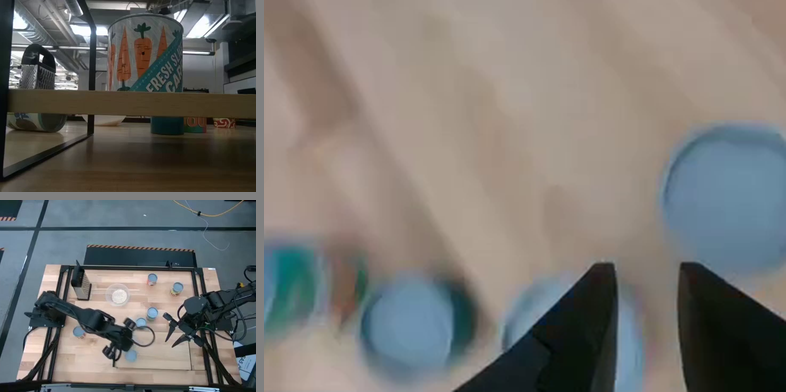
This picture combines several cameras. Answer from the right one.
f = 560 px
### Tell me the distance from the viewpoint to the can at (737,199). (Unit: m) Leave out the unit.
0.229

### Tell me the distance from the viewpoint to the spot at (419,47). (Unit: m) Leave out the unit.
0.350

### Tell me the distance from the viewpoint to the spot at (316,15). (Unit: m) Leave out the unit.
0.379

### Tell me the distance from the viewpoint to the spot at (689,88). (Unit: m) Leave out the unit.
0.292

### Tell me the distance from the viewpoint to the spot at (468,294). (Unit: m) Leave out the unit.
0.363

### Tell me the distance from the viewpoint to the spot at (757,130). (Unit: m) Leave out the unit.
0.224

